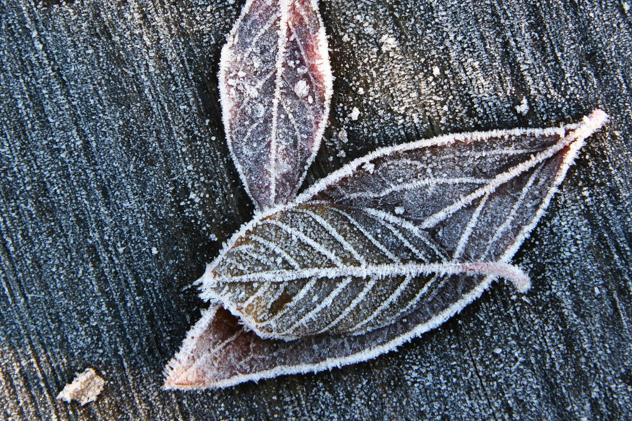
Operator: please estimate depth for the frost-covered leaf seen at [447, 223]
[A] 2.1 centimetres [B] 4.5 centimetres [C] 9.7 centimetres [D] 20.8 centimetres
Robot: B
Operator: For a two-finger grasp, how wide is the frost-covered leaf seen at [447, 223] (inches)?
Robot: 0.6 inches.
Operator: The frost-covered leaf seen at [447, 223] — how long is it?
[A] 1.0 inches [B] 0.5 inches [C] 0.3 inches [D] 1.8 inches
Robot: D
